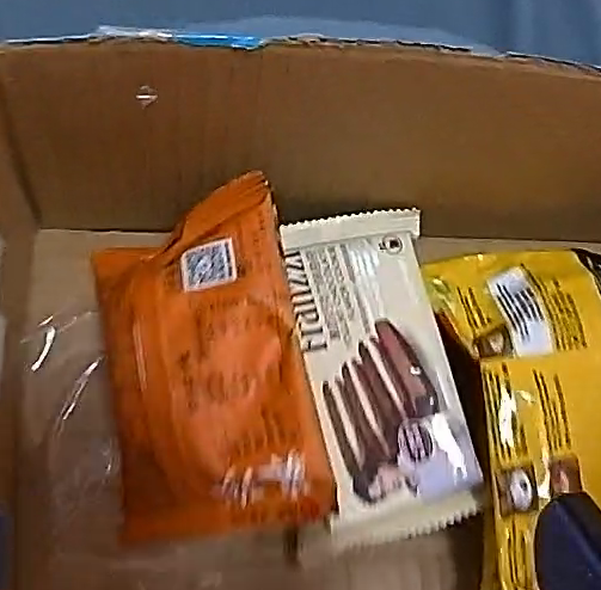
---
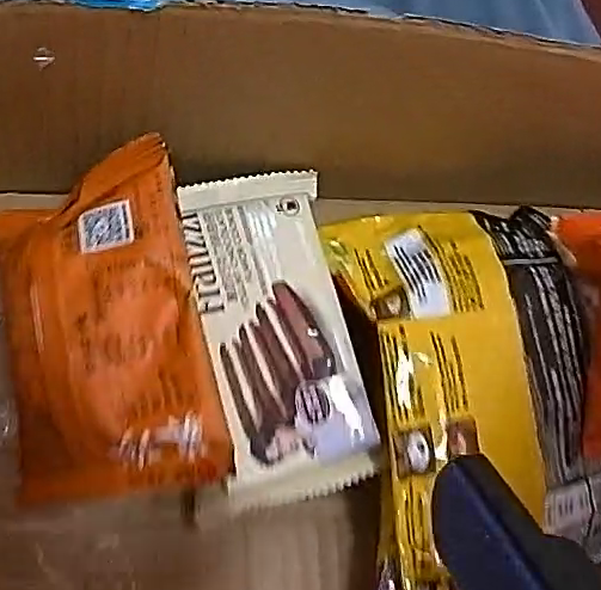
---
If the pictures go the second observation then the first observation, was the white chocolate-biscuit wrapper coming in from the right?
no
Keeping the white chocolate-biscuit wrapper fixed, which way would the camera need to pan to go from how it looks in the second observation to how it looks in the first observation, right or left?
left
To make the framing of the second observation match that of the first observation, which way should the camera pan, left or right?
left
